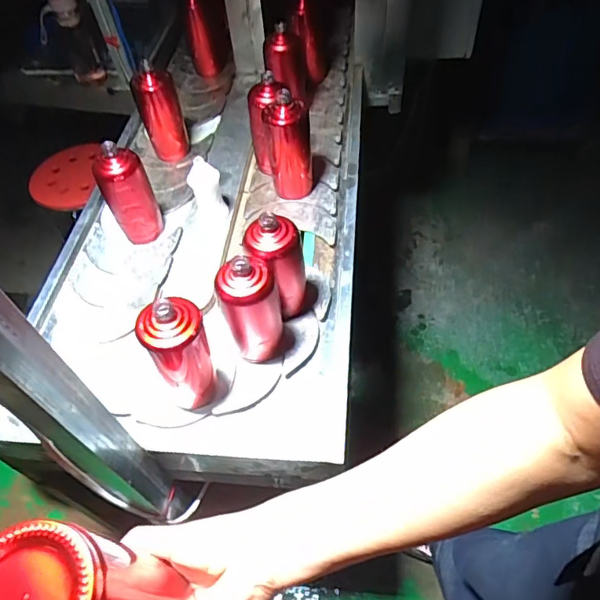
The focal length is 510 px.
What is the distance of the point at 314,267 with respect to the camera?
91.6 centimetres

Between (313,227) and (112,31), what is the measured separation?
885mm

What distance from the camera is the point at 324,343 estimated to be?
0.805 meters

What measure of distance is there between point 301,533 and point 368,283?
4.852 ft

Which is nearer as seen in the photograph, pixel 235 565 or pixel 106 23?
pixel 235 565

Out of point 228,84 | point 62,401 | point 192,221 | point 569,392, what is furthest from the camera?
point 228,84

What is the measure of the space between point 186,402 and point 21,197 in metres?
1.686

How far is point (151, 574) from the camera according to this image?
1.084ft

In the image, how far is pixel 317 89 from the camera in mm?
1320

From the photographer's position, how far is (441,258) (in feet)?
6.142

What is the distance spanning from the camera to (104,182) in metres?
0.911

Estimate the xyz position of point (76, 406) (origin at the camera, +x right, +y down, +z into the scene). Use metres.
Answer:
(-0.232, 0.111, 0.527)

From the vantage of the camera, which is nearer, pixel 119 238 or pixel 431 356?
pixel 119 238

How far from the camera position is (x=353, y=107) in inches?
50.98

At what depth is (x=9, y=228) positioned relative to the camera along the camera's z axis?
209.9 centimetres

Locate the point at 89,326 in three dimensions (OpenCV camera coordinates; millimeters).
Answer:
(-363, 46, 881)

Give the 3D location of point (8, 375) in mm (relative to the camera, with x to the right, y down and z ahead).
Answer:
(-247, 64, 432)

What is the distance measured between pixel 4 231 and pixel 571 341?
83.84 inches

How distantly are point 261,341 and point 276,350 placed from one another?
30 millimetres

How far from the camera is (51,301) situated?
0.917 metres

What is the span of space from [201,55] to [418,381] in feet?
3.659

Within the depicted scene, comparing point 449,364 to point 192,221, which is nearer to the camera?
point 192,221

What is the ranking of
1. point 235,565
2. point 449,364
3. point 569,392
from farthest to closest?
point 449,364, point 235,565, point 569,392
